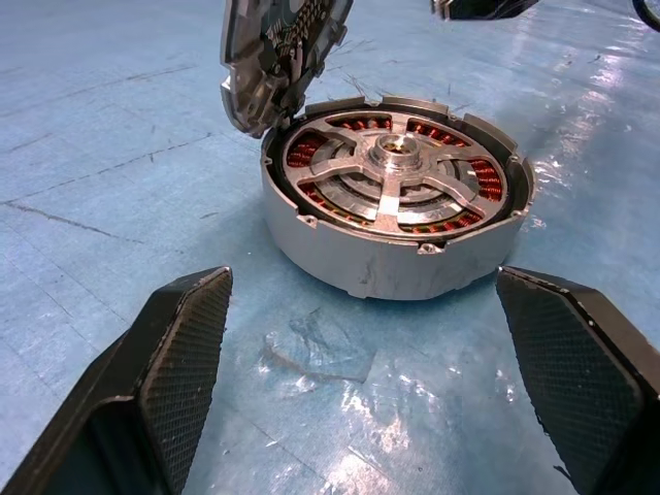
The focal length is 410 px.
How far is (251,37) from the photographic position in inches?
4.29

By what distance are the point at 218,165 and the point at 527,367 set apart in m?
0.147

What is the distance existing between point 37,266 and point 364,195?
111 mm

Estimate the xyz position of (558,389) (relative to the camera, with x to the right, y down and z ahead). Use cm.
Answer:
(4.3, 2.6, 7.6)

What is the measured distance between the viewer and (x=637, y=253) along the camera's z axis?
159 millimetres

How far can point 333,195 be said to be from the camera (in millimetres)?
130

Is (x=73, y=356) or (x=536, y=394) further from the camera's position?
(x=73, y=356)

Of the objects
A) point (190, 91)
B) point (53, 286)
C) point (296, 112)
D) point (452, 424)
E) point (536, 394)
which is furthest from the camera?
point (190, 91)

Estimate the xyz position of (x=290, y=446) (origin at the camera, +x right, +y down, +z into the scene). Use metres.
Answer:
(-0.010, 0.048, 0.099)

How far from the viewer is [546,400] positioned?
81mm

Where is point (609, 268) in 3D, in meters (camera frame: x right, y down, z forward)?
(0.106, 0.006, 0.152)

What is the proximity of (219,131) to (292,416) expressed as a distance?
0.151 metres

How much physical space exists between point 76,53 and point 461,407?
31.6cm

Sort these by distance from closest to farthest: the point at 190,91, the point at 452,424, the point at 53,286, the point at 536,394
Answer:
the point at 536,394 → the point at 452,424 → the point at 53,286 → the point at 190,91

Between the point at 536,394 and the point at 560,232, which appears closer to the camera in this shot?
the point at 536,394

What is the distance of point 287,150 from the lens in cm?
14.2

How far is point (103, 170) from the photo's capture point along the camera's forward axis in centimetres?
17.5

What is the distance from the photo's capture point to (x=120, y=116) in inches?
8.27

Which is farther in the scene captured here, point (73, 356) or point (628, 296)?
point (628, 296)

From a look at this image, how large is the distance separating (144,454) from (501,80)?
305 mm

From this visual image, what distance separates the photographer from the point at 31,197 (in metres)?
0.159

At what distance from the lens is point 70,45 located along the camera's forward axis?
279 millimetres

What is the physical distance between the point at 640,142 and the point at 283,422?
0.247 meters
